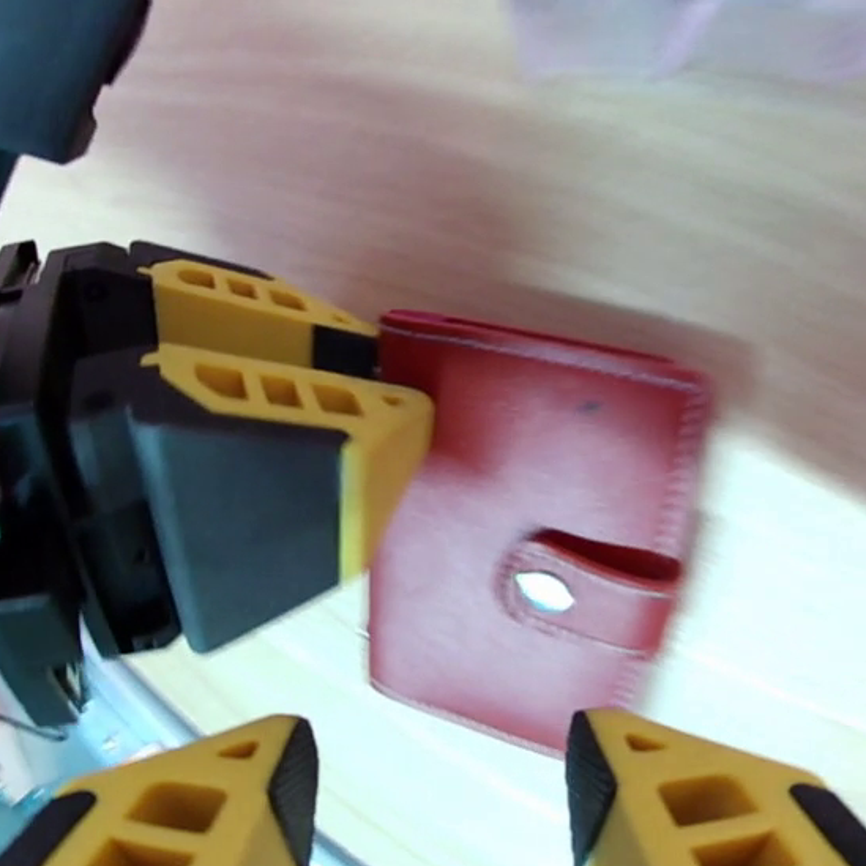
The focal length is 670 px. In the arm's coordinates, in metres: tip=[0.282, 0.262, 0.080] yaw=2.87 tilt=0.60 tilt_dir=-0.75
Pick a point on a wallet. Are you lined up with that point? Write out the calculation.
Wallet: pixel (527, 568)
Going straight down, the gripper lands at: (585, 588)
Gap right in the picture ≈ -0.014 m
Gap up in the picture ≈ 0.002 m
Picture right, in the arm's axes = (cos(yaw), sin(yaw)) = (cos(2.87), sin(2.87)) = (-0.963, 0.268)
Picture up, in the arm's axes = (-sin(yaw), cos(yaw)) = (-0.268, -0.963)
Move = gap right × picture right + gap up × picture up = -0.014 × (-0.963, 0.268) + 0.002 × (-0.268, -0.963) = (0.013, -0.006) m
Goal = tip + move = (0.282, 0.262) + (0.013, -0.006) = (0.295, 0.256) m
Distance to move = √(0.013² + (-0.006)²) = 0.014 m
Lined up (within 0.02 m)? 0.014 < 0.02, so yes
